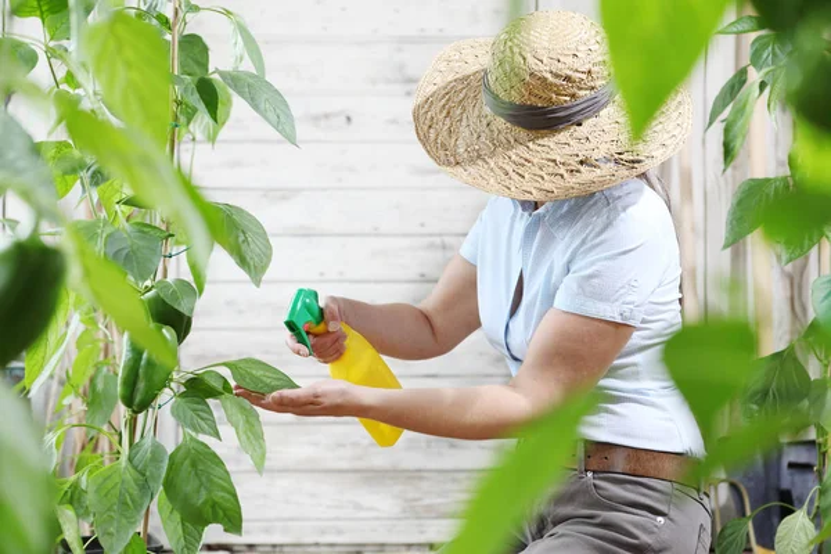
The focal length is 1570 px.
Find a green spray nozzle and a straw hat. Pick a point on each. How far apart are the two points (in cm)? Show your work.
Green spray nozzle: pixel (304, 315), depth ≈ 209.8 cm
Straw hat: pixel (540, 89), depth ≈ 190.9 cm
Offset across the image ≈ 41.2 cm
Depth offset = 209.8 − 190.9 = 18.9 cm
Total distance = √(offset across the image² + depth offset²) = √(41.2² + 18.9²) = 45.3 cm
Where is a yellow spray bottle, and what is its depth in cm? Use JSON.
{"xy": [351, 359], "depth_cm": 219.3}
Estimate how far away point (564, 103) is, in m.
1.923
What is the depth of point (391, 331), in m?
2.328
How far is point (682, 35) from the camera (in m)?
0.819
